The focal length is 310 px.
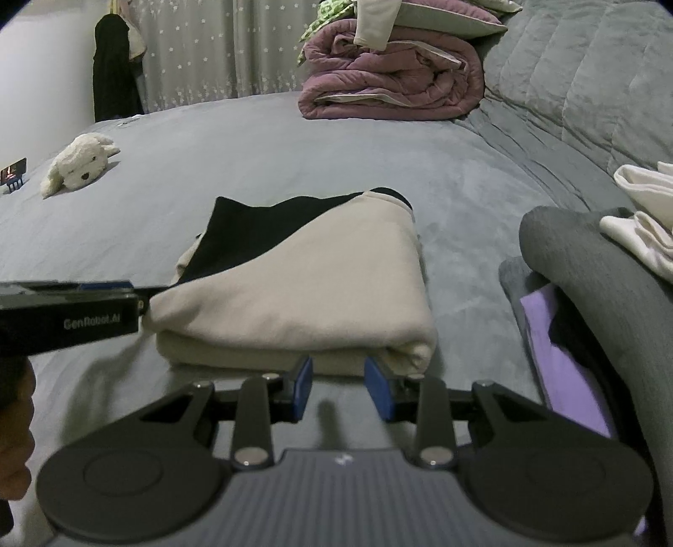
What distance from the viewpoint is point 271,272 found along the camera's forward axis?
0.20 metres

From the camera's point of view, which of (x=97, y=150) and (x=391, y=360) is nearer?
(x=391, y=360)

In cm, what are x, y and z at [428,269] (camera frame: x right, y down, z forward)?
(7.6, -1.9, 27.3)

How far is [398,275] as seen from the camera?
0.656 ft

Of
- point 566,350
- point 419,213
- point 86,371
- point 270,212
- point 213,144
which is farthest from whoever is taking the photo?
point 213,144

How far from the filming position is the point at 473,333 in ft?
0.72

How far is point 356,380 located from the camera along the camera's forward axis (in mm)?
191

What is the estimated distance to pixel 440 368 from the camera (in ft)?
0.65

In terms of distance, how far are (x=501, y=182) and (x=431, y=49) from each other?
1.720 feet

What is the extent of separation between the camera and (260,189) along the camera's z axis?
1.336ft

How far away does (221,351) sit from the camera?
0.19 m

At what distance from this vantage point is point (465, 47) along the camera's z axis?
2.014 ft

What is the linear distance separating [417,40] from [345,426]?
2.914 feet

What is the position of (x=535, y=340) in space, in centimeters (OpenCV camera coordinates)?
(12.6, 3.3, 17.6)

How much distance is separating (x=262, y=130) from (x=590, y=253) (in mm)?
726

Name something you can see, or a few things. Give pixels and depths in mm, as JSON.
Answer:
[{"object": "folded cream-and-black garment", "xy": [311, 286], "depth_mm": 195}]

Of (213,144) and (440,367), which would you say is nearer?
(440,367)

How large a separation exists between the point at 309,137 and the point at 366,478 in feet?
2.16
